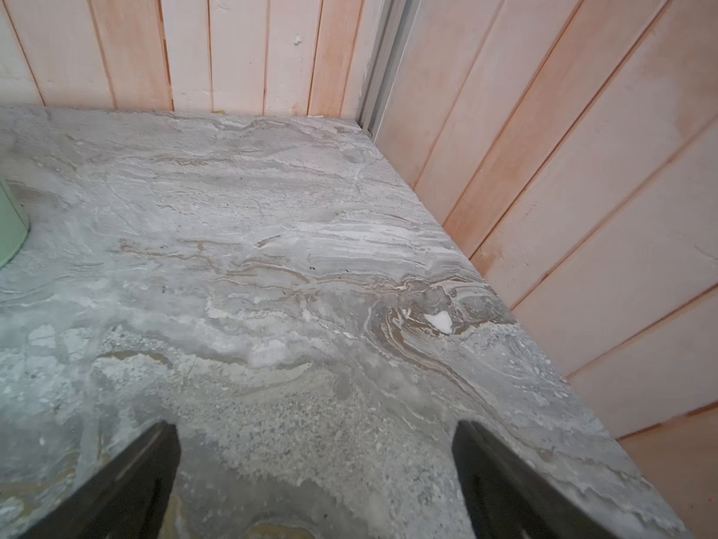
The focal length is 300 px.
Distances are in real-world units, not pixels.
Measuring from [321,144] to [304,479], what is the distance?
1.105 feet

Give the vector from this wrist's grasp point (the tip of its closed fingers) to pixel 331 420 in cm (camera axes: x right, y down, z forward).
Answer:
(-0.4, 3.0, 7.7)

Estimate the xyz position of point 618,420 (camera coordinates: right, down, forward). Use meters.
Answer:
(0.208, 0.115, 0.280)

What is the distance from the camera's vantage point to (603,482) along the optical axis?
0.202 metres

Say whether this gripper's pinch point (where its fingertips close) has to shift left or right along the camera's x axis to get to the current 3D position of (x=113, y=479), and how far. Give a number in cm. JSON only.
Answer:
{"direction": "left", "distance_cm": 4.3}

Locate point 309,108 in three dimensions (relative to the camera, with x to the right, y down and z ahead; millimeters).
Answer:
(-80, -232, 457)

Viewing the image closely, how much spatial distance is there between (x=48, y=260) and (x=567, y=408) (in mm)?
366

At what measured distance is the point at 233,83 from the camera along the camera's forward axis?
1.264 ft

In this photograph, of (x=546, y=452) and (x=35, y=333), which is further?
(x=546, y=452)

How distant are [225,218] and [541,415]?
0.272 metres

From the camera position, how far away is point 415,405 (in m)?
0.194

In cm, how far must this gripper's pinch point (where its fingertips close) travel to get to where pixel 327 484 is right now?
7.7

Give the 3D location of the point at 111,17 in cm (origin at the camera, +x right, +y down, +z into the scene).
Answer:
(-27.0, -25.7, 29.0)

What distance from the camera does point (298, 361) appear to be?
0.188 meters

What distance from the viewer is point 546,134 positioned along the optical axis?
0.300 metres

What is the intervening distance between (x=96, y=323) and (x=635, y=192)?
1.256ft

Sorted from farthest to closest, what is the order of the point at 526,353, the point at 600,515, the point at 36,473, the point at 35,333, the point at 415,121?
the point at 415,121 → the point at 526,353 → the point at 600,515 → the point at 35,333 → the point at 36,473

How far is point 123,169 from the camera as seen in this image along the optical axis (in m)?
0.251

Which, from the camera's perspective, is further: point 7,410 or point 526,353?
point 526,353

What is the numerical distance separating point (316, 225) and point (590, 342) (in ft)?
0.845

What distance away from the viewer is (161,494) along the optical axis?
7.9cm

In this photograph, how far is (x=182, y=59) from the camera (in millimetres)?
343

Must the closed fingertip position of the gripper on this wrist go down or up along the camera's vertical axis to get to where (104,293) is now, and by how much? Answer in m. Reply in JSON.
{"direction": "up", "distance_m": 0.035}

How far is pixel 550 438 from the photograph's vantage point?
210 millimetres

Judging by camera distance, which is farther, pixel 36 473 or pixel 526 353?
pixel 526 353

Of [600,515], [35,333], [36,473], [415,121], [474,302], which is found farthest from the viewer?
[415,121]

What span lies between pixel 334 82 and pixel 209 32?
0.179 metres
